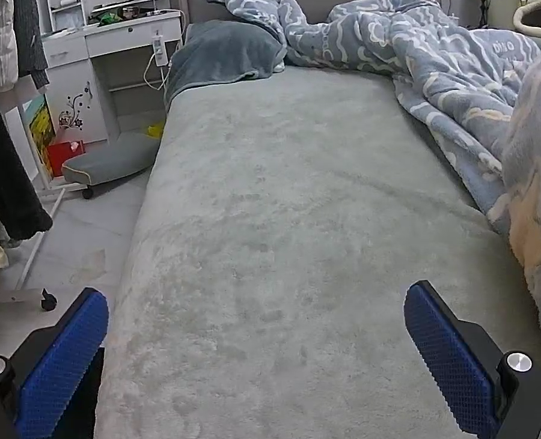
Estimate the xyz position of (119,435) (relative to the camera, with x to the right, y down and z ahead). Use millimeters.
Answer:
(-118, 178, 244)

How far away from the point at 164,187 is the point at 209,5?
4.690ft

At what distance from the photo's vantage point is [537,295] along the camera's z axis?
0.26 metres

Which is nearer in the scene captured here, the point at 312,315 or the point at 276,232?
the point at 312,315

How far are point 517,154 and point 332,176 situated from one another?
292mm

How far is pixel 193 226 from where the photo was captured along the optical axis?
473mm

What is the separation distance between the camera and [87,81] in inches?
62.42

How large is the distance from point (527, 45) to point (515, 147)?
1280 mm

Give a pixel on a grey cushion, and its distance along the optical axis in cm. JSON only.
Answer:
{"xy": [112, 160], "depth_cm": 150.1}

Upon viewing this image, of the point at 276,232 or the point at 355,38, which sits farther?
the point at 355,38

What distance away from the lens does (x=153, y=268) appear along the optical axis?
16.35 inches

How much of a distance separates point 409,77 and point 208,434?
3.050ft

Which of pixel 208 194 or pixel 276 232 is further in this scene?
pixel 208 194

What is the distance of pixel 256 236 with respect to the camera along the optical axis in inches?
17.41

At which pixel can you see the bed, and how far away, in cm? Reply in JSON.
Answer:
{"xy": [273, 256], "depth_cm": 41.2}

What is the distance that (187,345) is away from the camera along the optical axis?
0.32m

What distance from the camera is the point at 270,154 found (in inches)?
24.98

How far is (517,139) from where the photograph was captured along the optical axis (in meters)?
0.30

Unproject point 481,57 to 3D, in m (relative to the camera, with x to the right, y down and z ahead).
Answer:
(0.600, -0.434, 0.842)
